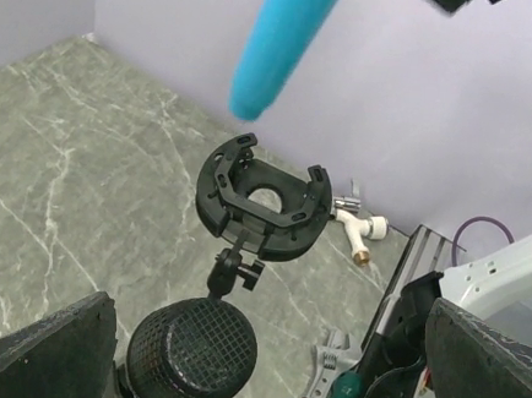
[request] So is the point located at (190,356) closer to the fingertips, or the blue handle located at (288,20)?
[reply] The point located at (190,356).
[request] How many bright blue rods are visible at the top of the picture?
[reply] There is one bright blue rod.
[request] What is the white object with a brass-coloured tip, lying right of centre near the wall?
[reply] A tap (faucet)
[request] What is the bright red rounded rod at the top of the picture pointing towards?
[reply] The rod is blue, not red; it points down towards the black holder
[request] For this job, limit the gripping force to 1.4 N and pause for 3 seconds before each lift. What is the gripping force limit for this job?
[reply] 1.4 N
